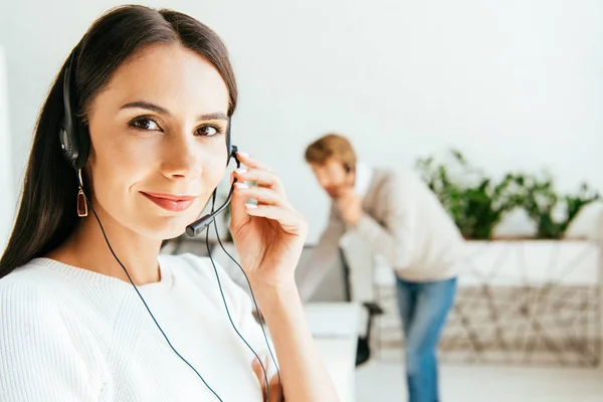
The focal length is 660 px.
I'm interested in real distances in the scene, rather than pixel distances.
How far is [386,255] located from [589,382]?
4.88 ft

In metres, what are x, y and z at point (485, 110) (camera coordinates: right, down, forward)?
(1.10, -0.54, 3.95)

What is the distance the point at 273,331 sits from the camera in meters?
0.86

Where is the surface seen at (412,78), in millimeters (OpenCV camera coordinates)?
(667, -733, 3969)

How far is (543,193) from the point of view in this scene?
3701 mm

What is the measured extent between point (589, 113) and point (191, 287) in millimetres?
3650

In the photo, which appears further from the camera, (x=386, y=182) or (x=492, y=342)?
(x=492, y=342)

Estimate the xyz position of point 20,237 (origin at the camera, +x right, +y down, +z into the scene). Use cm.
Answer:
(-31, 4, 72)

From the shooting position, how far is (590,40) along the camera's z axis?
3883 mm

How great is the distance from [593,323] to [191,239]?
2311 mm

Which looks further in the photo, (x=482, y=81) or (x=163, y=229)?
(x=482, y=81)

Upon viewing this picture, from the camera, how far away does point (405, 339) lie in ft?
9.31

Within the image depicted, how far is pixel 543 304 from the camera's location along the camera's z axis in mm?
3646

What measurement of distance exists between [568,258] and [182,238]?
2.14 m

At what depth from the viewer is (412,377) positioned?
9.17ft

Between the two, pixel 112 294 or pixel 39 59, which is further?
pixel 39 59

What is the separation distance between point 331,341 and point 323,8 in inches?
94.2

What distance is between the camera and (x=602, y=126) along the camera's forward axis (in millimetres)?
3926

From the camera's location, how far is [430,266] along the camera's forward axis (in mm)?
2717

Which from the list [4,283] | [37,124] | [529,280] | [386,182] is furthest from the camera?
[529,280]

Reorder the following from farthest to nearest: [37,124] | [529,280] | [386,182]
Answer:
[529,280]
[386,182]
[37,124]

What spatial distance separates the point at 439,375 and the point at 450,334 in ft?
1.05

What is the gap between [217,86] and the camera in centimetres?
73
